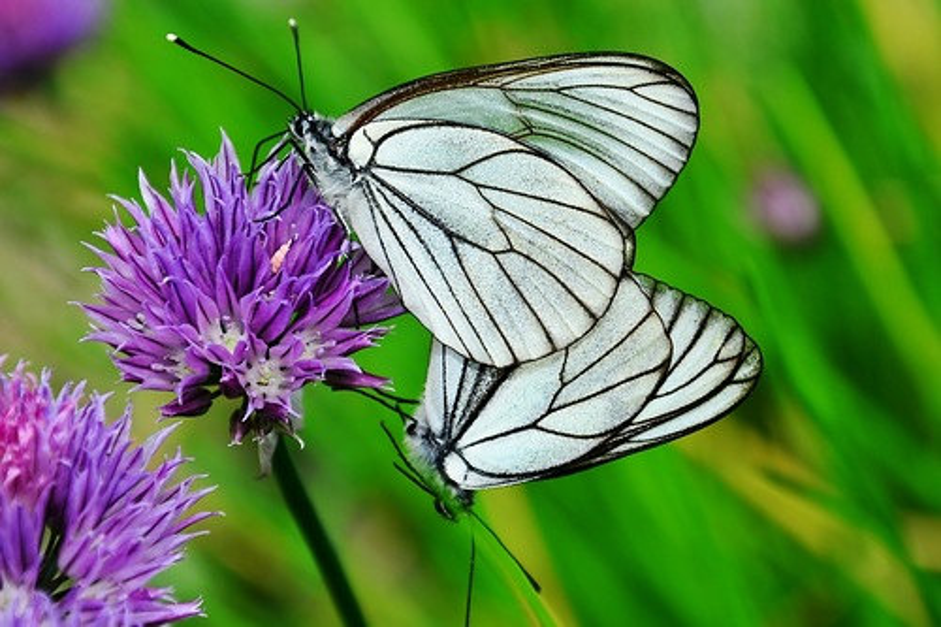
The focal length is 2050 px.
(1) Calculate the distance from the purple flower at [239, 292] to the point at [663, 336].
Solution: around 1.7 in
(2) how far the point at [488, 458] from the point at [19, 469]
Solution: around 1.9 in
(3) Seen from the camera, which is farther off, the point at [19, 469] or the point at [663, 336]?
Solution: the point at [663, 336]
(4) Please report the distance between the lens and the purple flower at [239, 292].
Solution: around 7.6 in
